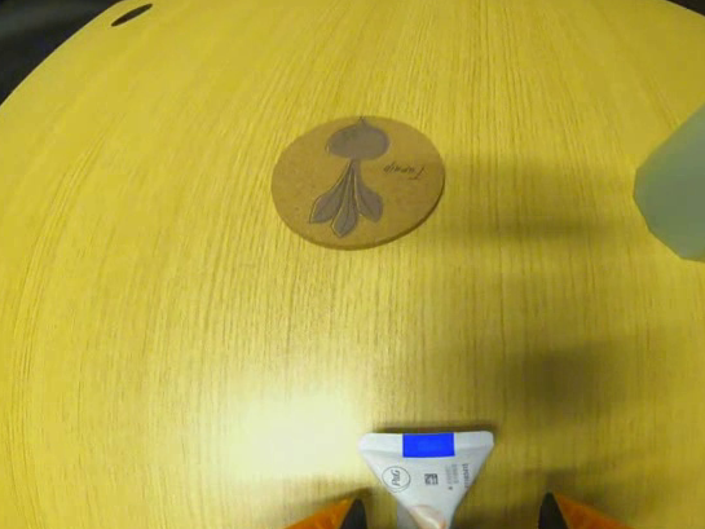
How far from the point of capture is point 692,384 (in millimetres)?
142

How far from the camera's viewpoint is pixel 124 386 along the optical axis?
0.558 feet

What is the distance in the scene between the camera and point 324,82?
23.8cm

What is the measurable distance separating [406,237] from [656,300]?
5.07 inches

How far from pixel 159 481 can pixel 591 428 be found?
0.198m

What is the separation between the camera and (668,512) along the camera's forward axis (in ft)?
0.380

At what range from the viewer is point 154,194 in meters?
0.212

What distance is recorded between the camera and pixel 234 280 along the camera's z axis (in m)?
0.186

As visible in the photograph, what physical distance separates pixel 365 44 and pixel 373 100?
0.240 feet

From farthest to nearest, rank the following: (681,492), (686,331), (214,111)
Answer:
(214,111) → (686,331) → (681,492)

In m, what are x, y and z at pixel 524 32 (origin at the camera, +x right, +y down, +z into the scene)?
(0.114, -0.217, 0.261)

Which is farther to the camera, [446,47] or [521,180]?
[446,47]

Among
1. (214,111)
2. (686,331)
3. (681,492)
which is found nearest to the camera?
(681,492)

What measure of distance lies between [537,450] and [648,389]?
0.213 feet

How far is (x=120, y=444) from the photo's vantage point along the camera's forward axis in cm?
15.9

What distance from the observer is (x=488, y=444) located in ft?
0.412

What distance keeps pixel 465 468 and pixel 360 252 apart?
0.366ft

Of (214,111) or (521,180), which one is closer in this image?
(521,180)

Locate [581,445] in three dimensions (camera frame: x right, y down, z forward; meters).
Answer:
(0.095, 0.085, 0.139)

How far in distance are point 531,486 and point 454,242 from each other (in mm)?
127

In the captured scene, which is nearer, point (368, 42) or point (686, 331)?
point (686, 331)

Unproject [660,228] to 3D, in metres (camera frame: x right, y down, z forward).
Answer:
(0.154, -0.030, 0.171)

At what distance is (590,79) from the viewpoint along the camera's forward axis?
23.4cm
